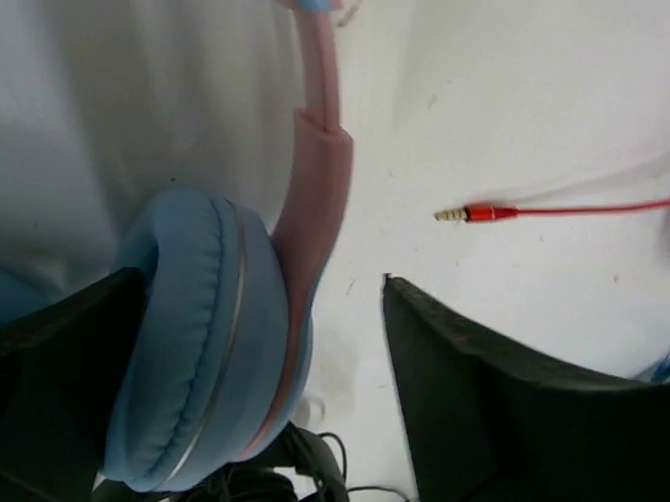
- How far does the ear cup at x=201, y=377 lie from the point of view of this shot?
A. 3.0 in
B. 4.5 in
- B. 4.5 in
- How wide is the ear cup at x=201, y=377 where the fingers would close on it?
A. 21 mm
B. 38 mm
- B. 38 mm
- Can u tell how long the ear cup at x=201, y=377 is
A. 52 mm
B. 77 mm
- B. 77 mm
